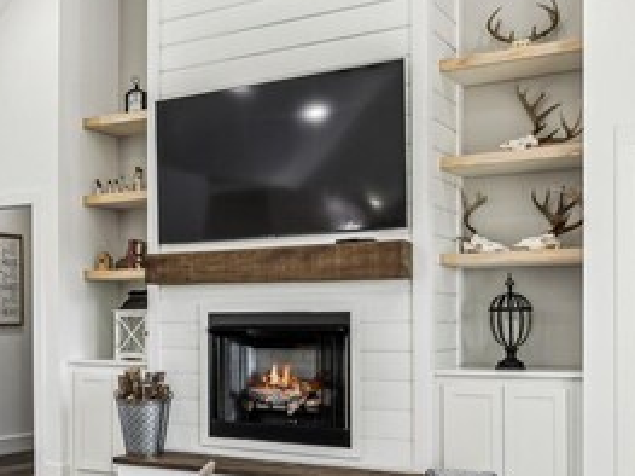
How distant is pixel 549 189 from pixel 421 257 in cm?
95

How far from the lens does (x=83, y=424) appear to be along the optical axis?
20.1 ft

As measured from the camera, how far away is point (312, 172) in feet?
17.5

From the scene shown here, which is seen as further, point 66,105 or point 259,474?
point 66,105

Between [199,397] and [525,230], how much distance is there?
7.20ft

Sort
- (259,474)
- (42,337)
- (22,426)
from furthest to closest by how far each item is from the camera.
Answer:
1. (22,426)
2. (42,337)
3. (259,474)

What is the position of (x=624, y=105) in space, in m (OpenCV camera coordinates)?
(1.49, -0.64, 4.86)

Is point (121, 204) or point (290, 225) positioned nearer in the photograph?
point (290, 225)

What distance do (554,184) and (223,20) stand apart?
2.24 meters

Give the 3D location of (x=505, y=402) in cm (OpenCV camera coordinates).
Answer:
(98, 88, 497)

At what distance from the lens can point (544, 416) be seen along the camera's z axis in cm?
489

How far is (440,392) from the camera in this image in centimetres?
509

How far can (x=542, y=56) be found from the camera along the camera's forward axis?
5200mm

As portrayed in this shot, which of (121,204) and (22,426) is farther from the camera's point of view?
(22,426)

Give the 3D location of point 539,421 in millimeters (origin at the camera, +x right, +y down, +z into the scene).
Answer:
(1136, 967, 4900)

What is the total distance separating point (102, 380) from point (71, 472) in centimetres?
72

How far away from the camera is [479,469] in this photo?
4.98 metres

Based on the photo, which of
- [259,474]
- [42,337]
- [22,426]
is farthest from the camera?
[22,426]

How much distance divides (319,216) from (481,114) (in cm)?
122

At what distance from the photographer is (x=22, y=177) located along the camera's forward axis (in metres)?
6.43

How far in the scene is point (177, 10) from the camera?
5959 mm

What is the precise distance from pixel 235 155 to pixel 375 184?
908mm

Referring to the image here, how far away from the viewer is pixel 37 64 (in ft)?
21.2
